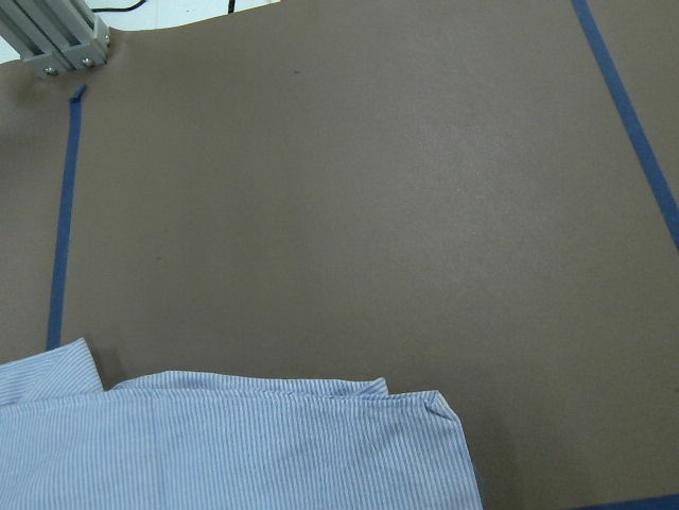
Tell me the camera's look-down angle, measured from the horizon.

approximately 66 degrees

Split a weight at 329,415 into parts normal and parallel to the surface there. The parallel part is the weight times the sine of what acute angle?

approximately 7 degrees

